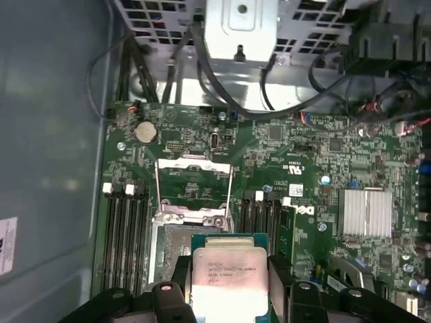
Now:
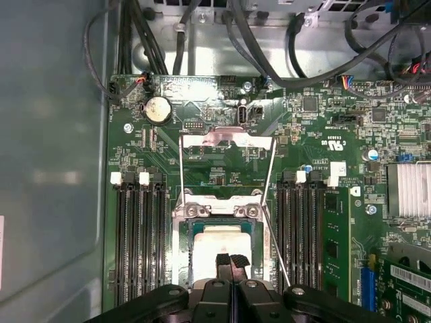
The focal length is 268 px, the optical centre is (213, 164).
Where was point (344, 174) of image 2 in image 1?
[301, 195]
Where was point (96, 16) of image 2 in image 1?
[98, 57]
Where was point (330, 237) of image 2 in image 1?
[281, 248]
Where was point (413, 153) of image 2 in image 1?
[363, 180]
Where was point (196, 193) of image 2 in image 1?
[173, 203]
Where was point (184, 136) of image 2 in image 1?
[159, 160]
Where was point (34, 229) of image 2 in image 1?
[38, 227]
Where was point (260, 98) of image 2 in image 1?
[233, 126]
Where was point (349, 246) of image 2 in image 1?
[292, 257]
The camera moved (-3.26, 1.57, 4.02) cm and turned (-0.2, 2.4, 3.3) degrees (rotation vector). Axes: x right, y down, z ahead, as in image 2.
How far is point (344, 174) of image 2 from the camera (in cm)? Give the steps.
Match in image 1: (301, 195)
Lens distortion: small
Without the rotation = (301, 195) rotated by (0.2, -2.4, -3.3) degrees = (290, 189)
Disparity in x = 290 - 344 = -54 px
Pixels from centre = 290 - 213 = 77 px
Depth = (focal length * move right - pixels from centre * move ahead) / disparity = (268 * (-3.26) - 77 * 4.02) / (-54) = (-873.68 - 309.54) / (-54) = -1183.22 / (-54) = 21.9 cm
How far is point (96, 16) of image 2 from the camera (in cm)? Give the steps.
Match in image 1: (98, 57)
Lens distortion: small
Without the rotation = (98, 57) rotated by (0.2, -2.4, -3.3) degrees = (78, 61)
Disparity in y = 61 - 16 = 45 px
Pixels from centre = 61 - 164 = -103 px
Depth = (focal length * move down - pixels from centre * move ahead) / disparity = (268 * 1.57 - (-103) * 4.02) / 45 = (420.76 - (-414.06)) / 45 = 834.82 / 45 = 18.6 cm
